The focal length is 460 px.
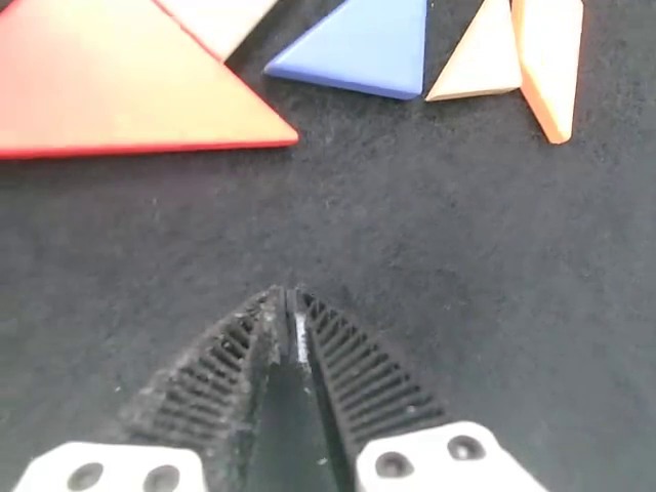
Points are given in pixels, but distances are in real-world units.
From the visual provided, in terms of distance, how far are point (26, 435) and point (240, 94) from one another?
0.097m

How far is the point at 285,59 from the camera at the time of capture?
0.403ft

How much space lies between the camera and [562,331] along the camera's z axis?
172mm

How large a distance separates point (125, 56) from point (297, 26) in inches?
1.88

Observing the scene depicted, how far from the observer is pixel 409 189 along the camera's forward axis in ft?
0.480

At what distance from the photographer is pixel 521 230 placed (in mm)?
163

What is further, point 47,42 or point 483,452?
point 47,42

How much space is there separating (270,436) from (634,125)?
17.8 cm

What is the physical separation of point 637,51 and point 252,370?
0.626 ft

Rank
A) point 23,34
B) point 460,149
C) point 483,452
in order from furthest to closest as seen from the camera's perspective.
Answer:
point 460,149, point 23,34, point 483,452

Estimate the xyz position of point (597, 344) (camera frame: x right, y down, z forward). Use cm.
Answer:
(10.5, 4.1, 17.9)

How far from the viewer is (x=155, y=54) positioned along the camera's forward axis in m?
0.112

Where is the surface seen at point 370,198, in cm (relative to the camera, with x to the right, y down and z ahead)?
(1.5, -1.2, 14.1)

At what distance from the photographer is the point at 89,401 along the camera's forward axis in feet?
0.375

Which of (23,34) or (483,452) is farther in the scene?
(23,34)

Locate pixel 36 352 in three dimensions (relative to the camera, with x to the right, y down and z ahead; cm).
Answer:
(-6.7, 2.7, 11.0)

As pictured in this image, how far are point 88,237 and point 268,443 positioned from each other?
0.072 m

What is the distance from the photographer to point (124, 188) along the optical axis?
11.6 cm

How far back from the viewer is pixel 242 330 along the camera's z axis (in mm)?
107

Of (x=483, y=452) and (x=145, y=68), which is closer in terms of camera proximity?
(x=483, y=452)

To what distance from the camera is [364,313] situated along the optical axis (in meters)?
0.142

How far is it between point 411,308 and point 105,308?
8.8cm

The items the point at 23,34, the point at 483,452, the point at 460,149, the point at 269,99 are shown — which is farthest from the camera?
the point at 460,149
